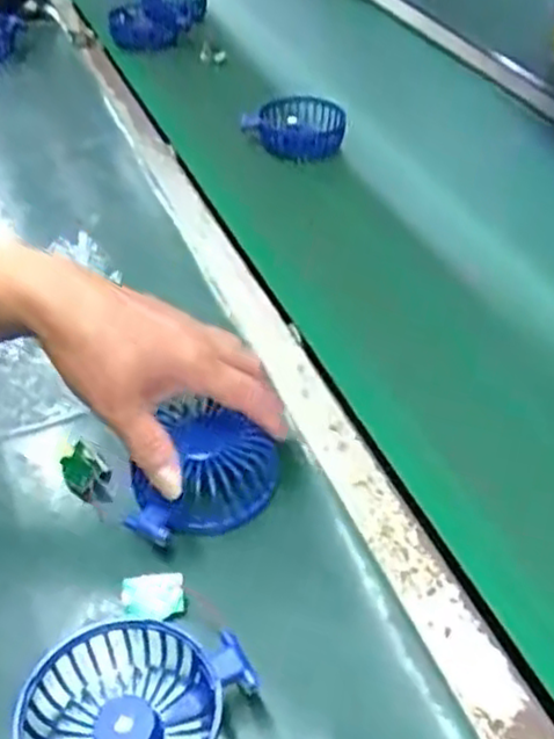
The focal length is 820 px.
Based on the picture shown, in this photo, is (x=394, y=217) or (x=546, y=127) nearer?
(x=394, y=217)

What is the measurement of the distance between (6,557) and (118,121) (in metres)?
0.50

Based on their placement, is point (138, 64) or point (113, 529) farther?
point (138, 64)

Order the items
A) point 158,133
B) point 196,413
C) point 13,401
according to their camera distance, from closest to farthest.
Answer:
point 196,413 < point 13,401 < point 158,133

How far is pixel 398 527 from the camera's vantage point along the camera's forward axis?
470 millimetres

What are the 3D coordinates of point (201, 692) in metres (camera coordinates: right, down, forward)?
(-0.037, 0.156, 0.390)

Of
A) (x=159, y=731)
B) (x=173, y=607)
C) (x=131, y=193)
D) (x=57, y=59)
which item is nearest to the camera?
(x=159, y=731)

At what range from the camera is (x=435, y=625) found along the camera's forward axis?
42.1 centimetres

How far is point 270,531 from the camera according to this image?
459 millimetres

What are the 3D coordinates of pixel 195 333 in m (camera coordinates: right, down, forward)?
(-0.044, -0.019, 0.448)

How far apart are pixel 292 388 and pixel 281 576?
0.16 m

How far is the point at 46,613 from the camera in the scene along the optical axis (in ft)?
1.51

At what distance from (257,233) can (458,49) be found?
1.435 ft

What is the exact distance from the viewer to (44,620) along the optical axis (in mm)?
458

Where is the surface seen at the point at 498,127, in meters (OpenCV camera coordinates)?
(0.269, -0.293, 0.992)

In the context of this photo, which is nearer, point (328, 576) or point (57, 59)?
point (328, 576)

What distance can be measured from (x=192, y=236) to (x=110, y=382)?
28.9cm

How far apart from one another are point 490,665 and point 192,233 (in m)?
0.43

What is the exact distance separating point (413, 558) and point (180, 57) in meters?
0.79

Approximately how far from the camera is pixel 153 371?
42.9 centimetres

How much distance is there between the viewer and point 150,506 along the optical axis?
0.47 m

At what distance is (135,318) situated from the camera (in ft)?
1.41

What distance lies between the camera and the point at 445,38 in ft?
3.59
